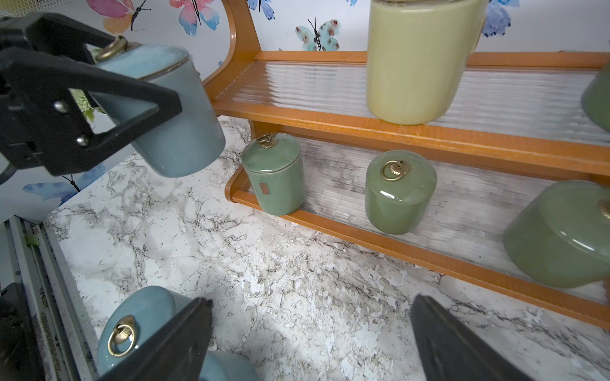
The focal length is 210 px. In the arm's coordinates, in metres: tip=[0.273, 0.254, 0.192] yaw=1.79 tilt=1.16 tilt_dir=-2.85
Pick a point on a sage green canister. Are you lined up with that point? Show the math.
Sage green canister: at (401, 175)
Spot straight below the gripper: (334, 351)
Offset right in the image ≈ 0.088 m
Offset up in the image ≈ 0.134 m
Image right, in the arm's axes = (cos(yaw), sin(yaw)) = (cos(1.79), sin(1.79)) = (-0.217, 0.976)
Image up, in the arm's axes = (-sin(yaw), cos(yaw)) = (-0.976, -0.217)
Move = offset right * image right + offset up * image up = 0.088 * (-0.217, 0.976) + 0.134 * (-0.976, -0.217) = (-0.150, 0.057) m
New position = tip + move = (0.273, 0.254) + (-0.150, 0.057) = (0.123, 0.311) m
Length of the move = sqrt((-0.150)^2 + 0.057^2) = 0.160 m
Lined up (within 0.02 m)? 0.160 >= 0.02, so no
